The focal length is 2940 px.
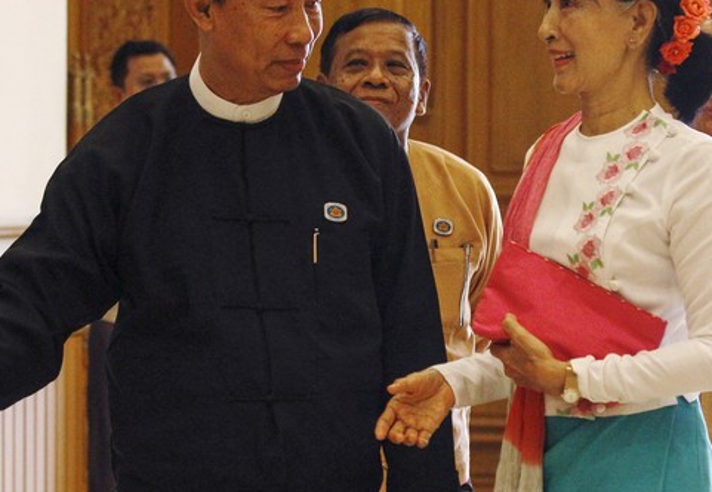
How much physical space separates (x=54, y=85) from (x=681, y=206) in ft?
15.0

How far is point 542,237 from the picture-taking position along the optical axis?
13.2ft

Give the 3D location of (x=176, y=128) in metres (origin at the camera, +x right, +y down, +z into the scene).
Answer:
(-0.24, -0.16, 4.01)

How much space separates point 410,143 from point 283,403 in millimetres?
1879

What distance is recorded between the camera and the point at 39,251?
387 centimetres

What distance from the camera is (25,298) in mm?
3809

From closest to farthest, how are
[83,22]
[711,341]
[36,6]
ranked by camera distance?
[711,341] → [36,6] → [83,22]

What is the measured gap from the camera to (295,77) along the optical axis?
3.97m

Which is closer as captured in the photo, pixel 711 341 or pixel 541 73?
pixel 711 341

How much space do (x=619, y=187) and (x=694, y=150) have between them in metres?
0.12

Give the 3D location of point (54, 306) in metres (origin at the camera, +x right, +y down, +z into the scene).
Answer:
(-0.40, 0.08, 3.87)

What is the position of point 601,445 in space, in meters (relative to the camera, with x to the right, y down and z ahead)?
(0.33, 0.27, 3.92)

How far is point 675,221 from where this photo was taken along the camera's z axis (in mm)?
3827

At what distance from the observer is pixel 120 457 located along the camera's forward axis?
3997 mm

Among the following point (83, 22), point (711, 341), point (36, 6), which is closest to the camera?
point (711, 341)

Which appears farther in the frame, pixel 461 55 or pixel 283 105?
pixel 461 55

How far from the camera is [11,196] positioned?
780cm

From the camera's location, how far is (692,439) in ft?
12.9

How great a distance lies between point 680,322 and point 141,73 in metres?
5.19

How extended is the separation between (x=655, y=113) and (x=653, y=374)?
1.50 feet

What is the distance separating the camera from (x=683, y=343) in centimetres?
374

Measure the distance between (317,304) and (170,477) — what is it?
300mm
